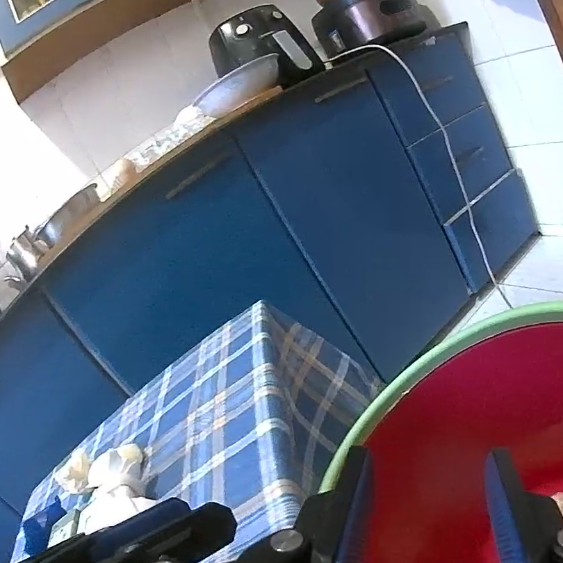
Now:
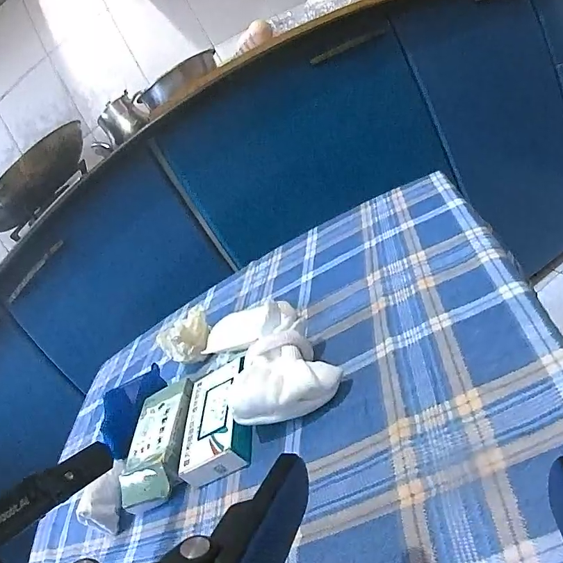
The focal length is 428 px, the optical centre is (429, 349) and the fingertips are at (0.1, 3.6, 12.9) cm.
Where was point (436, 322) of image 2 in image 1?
[216, 459]
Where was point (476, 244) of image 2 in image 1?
[256, 382]
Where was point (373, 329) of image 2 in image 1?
[183, 465]
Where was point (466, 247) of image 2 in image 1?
[250, 386]
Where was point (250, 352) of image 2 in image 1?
[102, 491]
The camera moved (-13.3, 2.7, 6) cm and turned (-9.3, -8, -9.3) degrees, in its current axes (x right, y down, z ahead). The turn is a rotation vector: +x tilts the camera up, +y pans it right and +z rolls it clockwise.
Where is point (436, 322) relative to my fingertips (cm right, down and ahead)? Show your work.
Same point in image 1: (216, 459)
Lens distortion: too large to triangulate
Depth by eye ≈ 26.1 cm
Right of the camera = (x - centre x) * depth / focal length = (436 - 429) * 26.1 / 428 = 0.4 cm
Down from the camera = (y - centre y) * depth / focal length = (322 - 349) * 26.1 / 428 = -1.6 cm
From the fingertips = (right, down, depth) - fingertips = (0.4, -1.6, 26.1) - (0.1, 3.6, 12.9) = (0.3, -5.2, 13.2) cm
Between the fingers? no
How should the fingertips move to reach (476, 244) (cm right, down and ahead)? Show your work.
Same point in image 1: (256, 382)
Lens distortion: too large to triangulate
Depth by eye ≈ 30.9 cm
Right of the camera ≈ 3.5 cm
Down from the camera ≈ -7.8 cm
From the fingertips = (right, down, depth) - fingertips = (3.5, -7.8, 30.9) - (0.1, 3.6, 12.9) = (3.4, -11.4, 18.0) cm
Between the fingers? no
